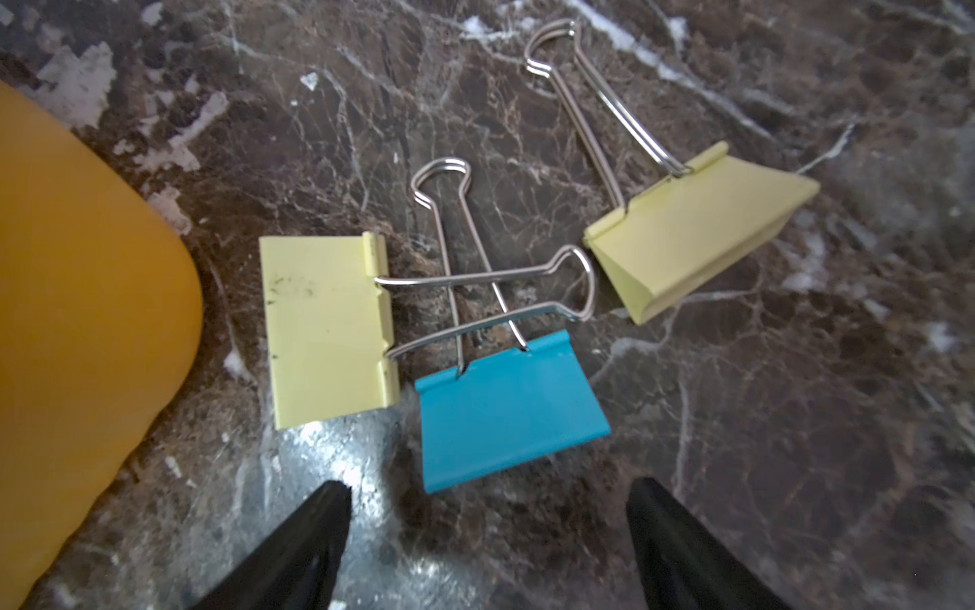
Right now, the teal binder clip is 24 mm from the gripper tips.
